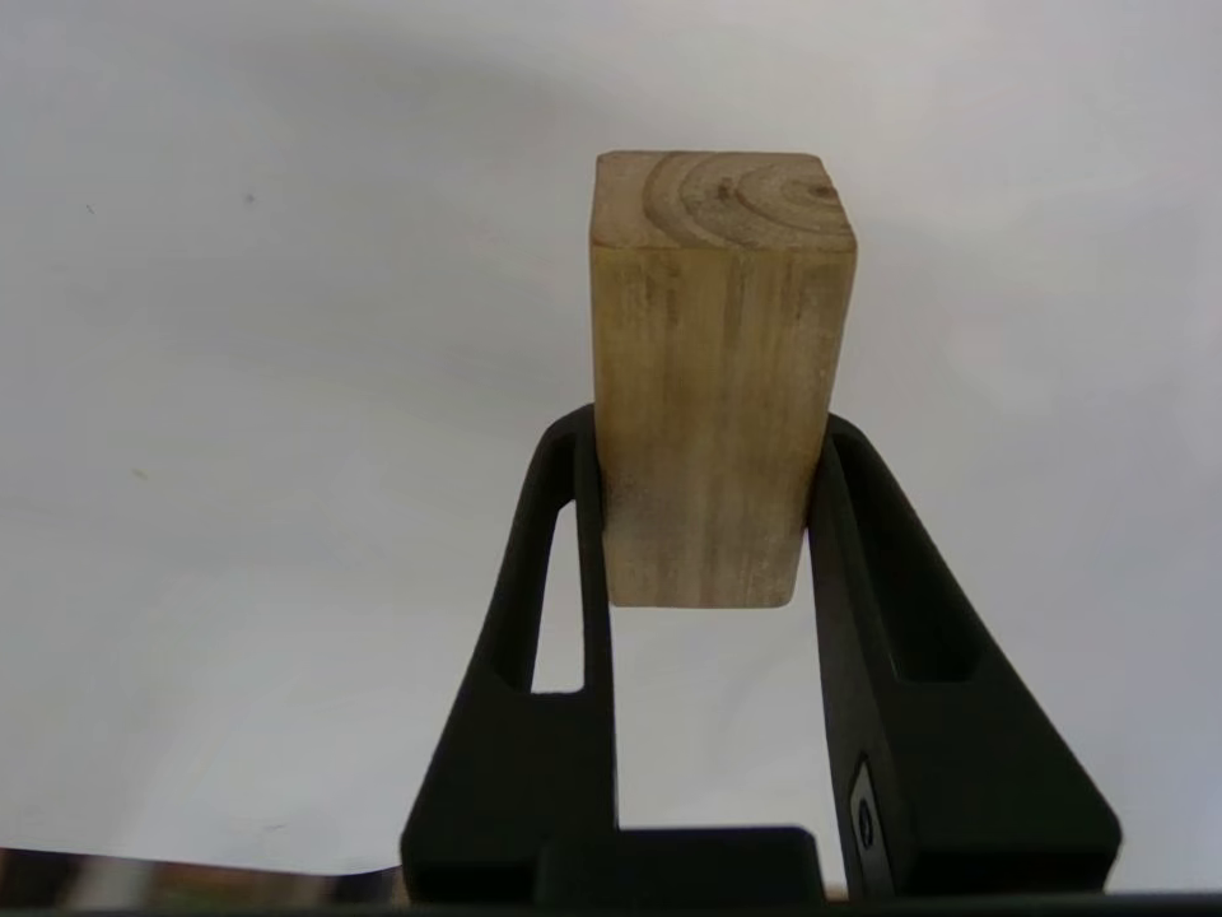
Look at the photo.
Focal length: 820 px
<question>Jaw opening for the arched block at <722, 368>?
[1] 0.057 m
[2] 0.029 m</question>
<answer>[2]</answer>
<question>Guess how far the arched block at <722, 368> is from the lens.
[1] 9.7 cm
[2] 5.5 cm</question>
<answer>[1]</answer>
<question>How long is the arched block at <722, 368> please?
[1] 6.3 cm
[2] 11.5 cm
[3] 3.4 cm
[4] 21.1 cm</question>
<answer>[1]</answer>
